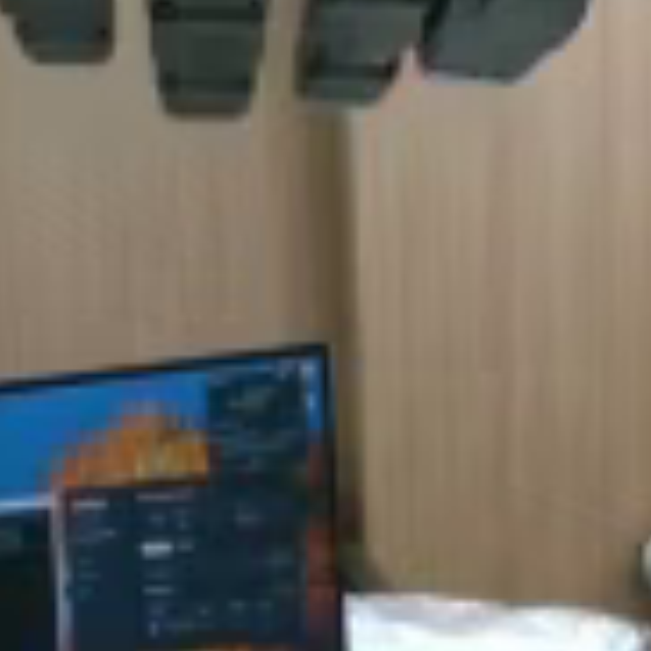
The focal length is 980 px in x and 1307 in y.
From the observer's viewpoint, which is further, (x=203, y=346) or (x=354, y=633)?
(x=203, y=346)

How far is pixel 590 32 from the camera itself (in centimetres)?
281.5

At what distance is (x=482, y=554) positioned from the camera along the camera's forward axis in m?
2.723

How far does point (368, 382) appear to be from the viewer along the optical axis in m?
2.662

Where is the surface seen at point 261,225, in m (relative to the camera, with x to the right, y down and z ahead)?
(-0.185, -0.206, 2.781)

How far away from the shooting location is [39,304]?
8.737ft

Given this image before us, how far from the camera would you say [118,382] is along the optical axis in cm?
107.0

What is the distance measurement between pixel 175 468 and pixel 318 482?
0.156 meters

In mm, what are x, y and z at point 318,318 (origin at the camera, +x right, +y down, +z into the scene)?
(-27, -11, 2820)

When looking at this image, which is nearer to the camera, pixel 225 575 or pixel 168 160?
pixel 225 575

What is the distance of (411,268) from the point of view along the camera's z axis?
8.813ft

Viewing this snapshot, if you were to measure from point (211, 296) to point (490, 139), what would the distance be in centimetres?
79.5

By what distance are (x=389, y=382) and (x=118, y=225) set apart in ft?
2.649

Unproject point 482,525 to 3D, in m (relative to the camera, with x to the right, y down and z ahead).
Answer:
(0.415, 0.411, 2.724)

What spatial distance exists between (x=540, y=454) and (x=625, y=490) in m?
0.253

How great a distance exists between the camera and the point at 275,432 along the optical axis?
1.071m

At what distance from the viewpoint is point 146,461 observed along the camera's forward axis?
1063 mm

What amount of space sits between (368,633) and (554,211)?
1.783 metres

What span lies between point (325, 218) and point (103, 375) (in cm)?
177.9

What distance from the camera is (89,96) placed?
8.840 feet

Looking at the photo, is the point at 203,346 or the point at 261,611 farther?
the point at 203,346
